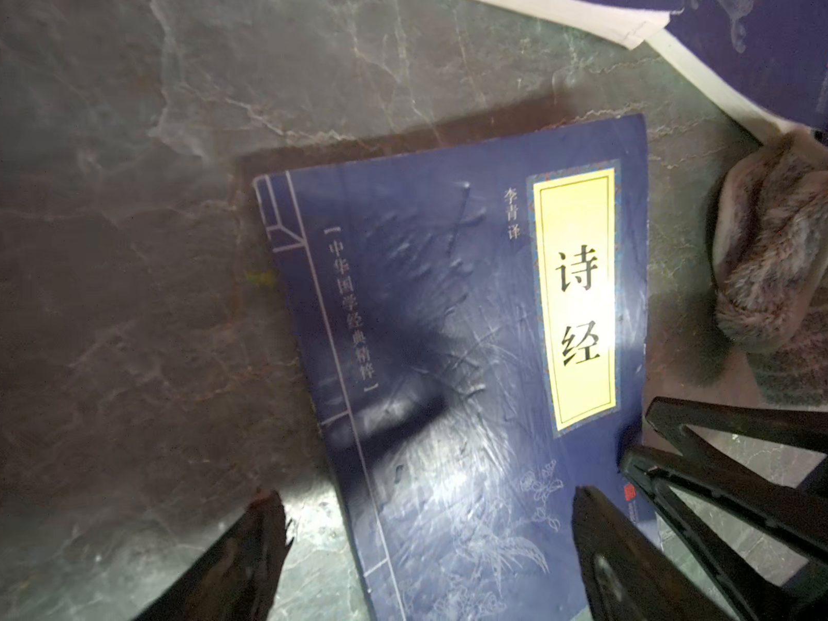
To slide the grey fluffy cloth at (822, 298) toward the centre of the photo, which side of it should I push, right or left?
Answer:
Right.
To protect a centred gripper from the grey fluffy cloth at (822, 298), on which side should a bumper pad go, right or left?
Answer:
Right.
